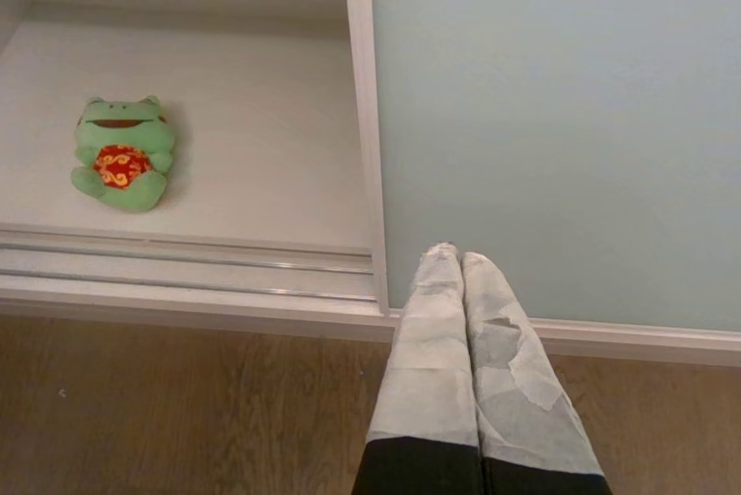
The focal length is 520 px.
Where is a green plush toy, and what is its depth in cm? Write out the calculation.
Location: (122, 135)
Edges: (118, 207), (128, 101)
Span in the image = √((128 − 118)² + (207 − 101)²) = 106 px
Real span ≈ 15.3 cm
Depth = focal length × real span ÷ span in the image = 520 × 15.3 ÷ 106 = 75.1 cm
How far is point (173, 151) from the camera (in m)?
0.785
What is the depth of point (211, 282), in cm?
70.3
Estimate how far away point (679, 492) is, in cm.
66.9
